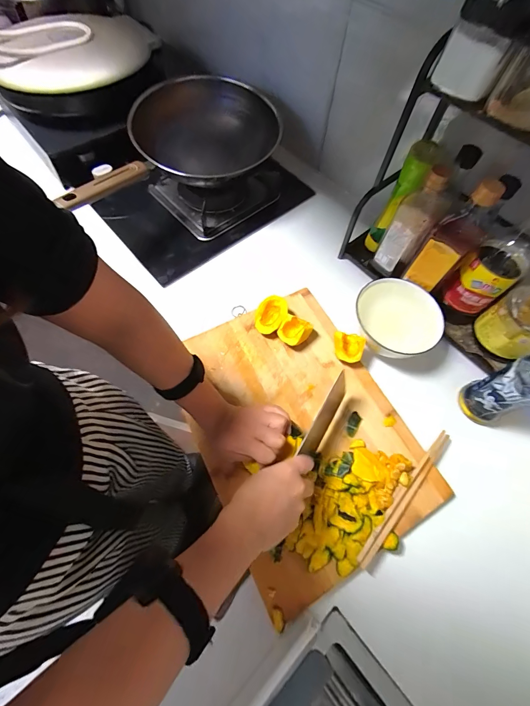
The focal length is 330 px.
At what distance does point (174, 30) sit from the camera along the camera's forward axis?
867 millimetres

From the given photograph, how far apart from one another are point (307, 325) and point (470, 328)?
1.045ft

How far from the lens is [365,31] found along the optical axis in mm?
592

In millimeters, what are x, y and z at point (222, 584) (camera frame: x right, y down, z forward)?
(-37, 199, 317)

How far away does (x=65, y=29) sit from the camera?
643 mm

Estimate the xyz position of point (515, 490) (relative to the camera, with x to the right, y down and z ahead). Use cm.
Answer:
(43.2, 22.9, 59.2)

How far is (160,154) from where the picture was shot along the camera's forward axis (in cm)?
64.3

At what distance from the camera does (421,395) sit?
0.69m

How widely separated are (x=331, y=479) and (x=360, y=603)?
0.30 metres

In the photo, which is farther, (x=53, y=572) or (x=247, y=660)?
(x=247, y=660)

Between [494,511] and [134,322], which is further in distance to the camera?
[494,511]

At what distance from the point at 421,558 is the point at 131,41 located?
1233 millimetres

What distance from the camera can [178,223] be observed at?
2.312 ft

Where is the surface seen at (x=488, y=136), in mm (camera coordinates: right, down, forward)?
(371, -362, 499)

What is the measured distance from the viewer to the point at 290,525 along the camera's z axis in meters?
0.38

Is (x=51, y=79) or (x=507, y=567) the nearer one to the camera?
(x=507, y=567)

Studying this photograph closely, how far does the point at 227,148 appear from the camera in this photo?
67.6cm

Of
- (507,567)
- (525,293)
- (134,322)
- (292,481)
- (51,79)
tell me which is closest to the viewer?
(134,322)

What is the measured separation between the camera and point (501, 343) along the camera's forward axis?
560mm

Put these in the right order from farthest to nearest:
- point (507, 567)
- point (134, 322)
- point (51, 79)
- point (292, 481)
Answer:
point (51, 79) > point (507, 567) > point (292, 481) > point (134, 322)

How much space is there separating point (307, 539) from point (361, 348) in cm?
29.7

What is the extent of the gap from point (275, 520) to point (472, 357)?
0.48m

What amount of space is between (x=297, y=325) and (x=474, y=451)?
16.14 inches
